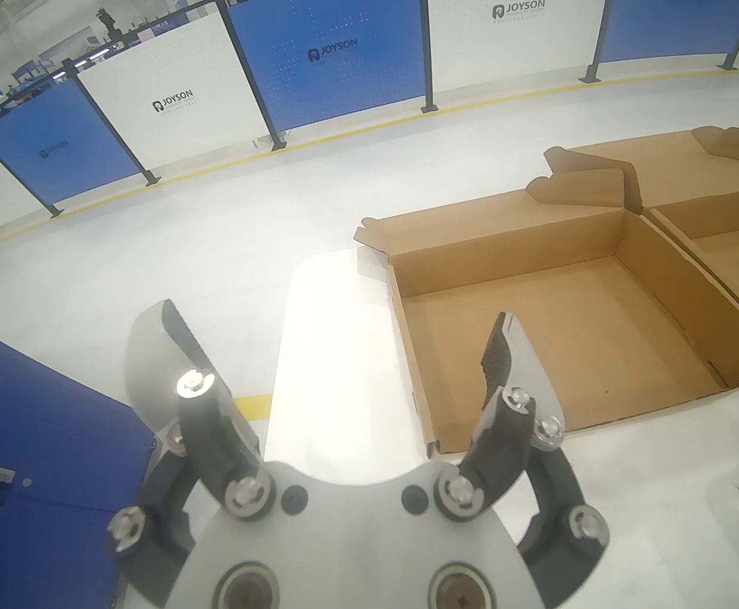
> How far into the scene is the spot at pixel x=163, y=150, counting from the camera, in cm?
Roughly 248.3 centimeters
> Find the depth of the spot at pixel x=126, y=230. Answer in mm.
Roughly 2108 millimeters
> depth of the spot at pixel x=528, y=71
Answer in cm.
Roughly 235.0 centimeters
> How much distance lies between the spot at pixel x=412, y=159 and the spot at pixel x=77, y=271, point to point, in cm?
Roughly 259.6 centimeters
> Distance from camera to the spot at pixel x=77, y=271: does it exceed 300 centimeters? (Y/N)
N
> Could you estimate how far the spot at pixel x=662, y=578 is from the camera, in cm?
Roughly 20.7 centimeters
